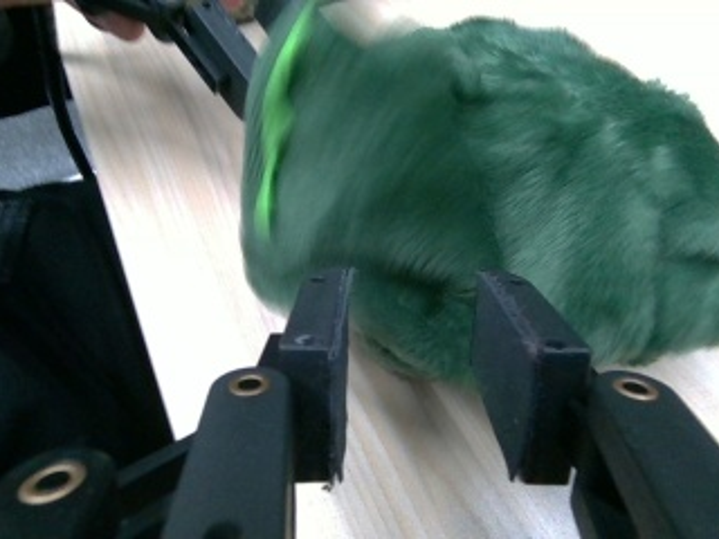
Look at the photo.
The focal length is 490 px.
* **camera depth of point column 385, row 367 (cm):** 17
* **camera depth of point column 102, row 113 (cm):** 28
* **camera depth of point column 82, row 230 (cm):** 32
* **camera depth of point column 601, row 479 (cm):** 7
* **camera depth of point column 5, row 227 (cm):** 30
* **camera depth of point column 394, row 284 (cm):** 13
